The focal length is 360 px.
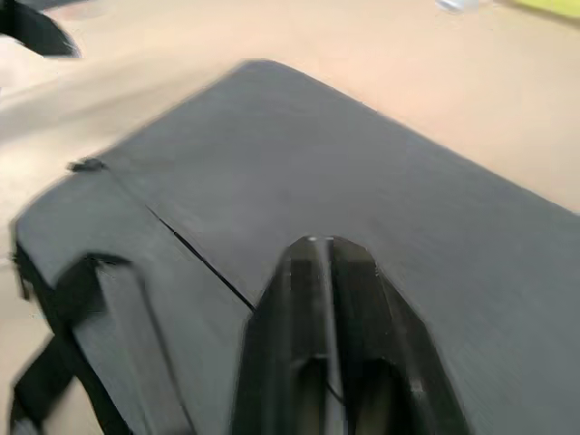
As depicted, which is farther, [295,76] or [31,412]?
[295,76]

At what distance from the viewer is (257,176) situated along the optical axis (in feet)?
0.841

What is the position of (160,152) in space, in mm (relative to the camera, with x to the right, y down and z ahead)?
(-98, -50, 274)

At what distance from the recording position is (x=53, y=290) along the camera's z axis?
219 millimetres

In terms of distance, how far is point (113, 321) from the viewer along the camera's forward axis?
19.6cm

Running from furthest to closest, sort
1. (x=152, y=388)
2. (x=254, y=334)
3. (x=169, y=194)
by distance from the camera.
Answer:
(x=169, y=194)
(x=152, y=388)
(x=254, y=334)

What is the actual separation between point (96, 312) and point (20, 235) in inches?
3.85

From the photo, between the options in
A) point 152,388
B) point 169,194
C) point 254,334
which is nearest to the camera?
point 254,334

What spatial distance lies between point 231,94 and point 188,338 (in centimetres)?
21.8

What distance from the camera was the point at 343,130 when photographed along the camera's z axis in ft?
0.922

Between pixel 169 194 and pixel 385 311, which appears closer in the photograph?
pixel 385 311

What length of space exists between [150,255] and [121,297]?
0.030 meters

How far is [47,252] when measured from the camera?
0.236 metres

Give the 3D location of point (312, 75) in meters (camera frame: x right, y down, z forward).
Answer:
(0.026, -0.153, 0.382)

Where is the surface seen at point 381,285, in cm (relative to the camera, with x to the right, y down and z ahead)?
(1.9, 1.4, 7.2)

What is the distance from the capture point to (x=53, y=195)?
263 mm

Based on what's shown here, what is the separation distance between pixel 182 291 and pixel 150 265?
29 millimetres

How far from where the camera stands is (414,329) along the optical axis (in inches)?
2.49

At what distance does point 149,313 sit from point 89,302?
3.9cm

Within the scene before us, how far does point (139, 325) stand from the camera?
0.633ft

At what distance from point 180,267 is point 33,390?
0.363 feet

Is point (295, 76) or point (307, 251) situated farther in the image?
point (295, 76)

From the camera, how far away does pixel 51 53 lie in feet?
0.844
